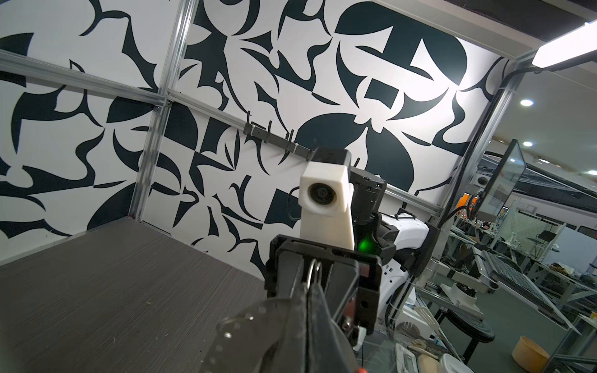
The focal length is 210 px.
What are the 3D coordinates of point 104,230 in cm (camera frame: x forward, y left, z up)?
(66.0, 63.9, -15.4)

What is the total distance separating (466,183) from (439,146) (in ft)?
0.441

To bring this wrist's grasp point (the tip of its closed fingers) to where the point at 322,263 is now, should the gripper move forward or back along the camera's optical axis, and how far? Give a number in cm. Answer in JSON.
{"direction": "forward", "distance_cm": 7.5}

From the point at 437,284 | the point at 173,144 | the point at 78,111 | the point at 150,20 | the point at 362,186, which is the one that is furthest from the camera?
the point at 437,284

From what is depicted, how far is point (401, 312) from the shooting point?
750mm

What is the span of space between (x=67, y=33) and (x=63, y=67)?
2.89 inches

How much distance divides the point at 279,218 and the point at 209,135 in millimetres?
381

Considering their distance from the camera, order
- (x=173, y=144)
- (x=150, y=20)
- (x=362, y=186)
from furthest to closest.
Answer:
(x=173, y=144) > (x=150, y=20) > (x=362, y=186)

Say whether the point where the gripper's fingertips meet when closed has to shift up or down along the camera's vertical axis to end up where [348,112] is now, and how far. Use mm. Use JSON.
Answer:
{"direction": "up", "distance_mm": 254}

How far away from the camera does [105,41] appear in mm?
520

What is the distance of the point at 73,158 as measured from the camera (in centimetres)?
55.3

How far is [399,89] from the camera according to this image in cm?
66.9

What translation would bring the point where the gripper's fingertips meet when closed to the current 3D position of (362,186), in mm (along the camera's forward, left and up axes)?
(141, -64, 43)

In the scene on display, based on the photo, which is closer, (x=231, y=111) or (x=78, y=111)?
(x=78, y=111)

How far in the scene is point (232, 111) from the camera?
73.2 centimetres

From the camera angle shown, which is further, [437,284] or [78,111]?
[437,284]

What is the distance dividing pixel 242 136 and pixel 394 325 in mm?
833

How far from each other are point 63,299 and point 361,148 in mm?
823

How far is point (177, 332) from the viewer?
0.472 m

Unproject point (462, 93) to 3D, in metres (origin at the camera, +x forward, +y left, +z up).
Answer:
(0.653, -0.489, 0.250)

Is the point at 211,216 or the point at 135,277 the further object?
the point at 211,216

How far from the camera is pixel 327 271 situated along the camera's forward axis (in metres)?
0.168

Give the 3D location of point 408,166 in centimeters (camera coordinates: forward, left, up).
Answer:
(69.9, -34.1, 3.6)

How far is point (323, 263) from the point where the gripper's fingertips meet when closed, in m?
0.077

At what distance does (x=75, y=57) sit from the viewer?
477 mm

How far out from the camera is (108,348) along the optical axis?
0.399 m

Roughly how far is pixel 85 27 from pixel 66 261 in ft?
1.725
